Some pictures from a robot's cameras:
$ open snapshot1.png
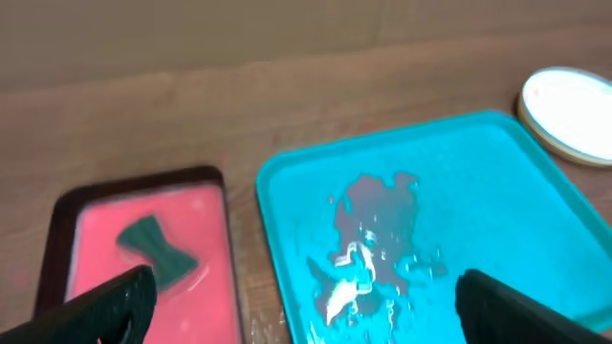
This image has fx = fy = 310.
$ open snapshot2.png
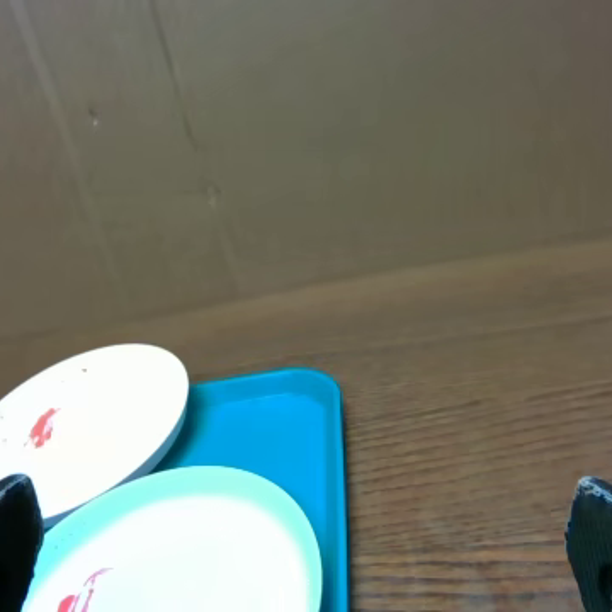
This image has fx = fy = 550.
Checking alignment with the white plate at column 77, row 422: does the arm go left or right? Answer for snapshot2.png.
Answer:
Left.
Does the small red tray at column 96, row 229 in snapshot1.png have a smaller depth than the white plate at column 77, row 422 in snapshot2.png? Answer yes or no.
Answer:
Yes.
